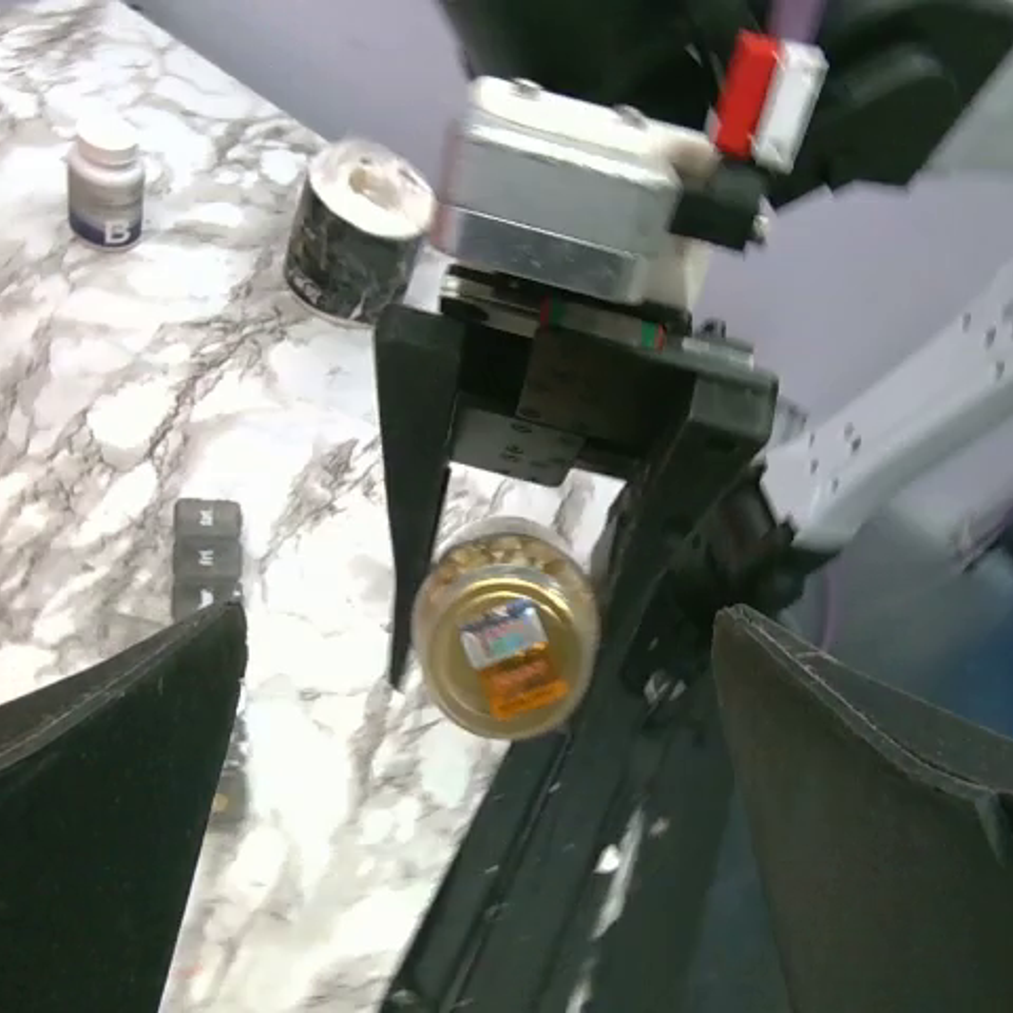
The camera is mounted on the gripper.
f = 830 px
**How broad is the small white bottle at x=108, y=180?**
0.051 meters

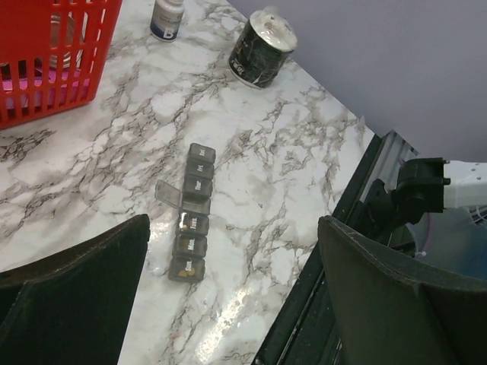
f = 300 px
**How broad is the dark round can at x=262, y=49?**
0.094 meters

